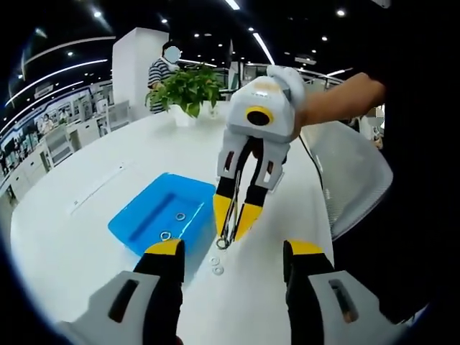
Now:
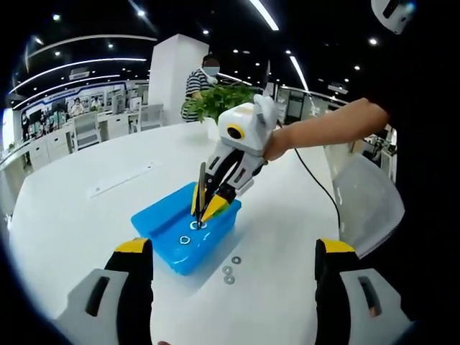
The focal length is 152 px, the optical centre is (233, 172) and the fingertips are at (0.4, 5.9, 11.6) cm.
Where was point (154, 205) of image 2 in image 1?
[129, 205]
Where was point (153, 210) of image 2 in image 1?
[129, 211]
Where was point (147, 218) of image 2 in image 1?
[124, 221]
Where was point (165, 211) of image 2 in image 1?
[141, 209]
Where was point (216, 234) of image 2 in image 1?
[196, 224]
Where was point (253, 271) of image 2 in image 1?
[242, 260]
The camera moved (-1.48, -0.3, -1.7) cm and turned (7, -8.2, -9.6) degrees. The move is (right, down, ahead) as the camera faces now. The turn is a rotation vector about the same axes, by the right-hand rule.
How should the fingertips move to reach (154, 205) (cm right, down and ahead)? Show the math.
Match in image 1: (129, 205)
Lens distortion: too large to triangulate
Depth ≈ 24.0 cm
Right of the camera ≈ -13.9 cm
Down from the camera ≈ 5.9 cm
From the fingertips = (right, down, depth) − fingertips = (-13.9, 5.9, 24.0) − (0.4, 5.9, 11.6) = (-14.3, 0.0, 12.4) cm
Between the fingers? no
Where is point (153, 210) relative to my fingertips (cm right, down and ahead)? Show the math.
Match in image 1: (129, 211)
Lens distortion: too large to triangulate
Depth ≈ 23.8 cm
Right of the camera ≈ -14.2 cm
Down from the camera ≈ 6.8 cm
From the fingertips = (right, down, depth) − fingertips = (-14.2, 6.8, 23.8) − (0.4, 5.9, 11.6) = (-14.6, 0.9, 12.2) cm
Between the fingers? no
